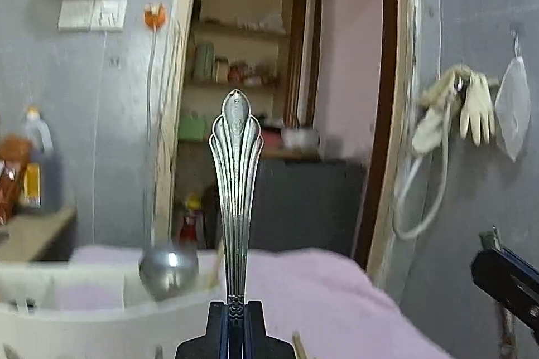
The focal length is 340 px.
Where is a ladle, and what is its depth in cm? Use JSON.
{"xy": [168, 272], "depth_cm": 24.1}
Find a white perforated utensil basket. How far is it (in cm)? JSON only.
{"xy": [46, 344], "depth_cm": 16.6}
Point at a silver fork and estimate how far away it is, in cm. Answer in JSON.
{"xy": [236, 183], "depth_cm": 11.8}
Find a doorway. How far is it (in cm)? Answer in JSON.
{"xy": [285, 116], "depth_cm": 209.7}
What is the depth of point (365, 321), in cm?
42.1
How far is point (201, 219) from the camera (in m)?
1.97
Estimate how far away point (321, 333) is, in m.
0.40
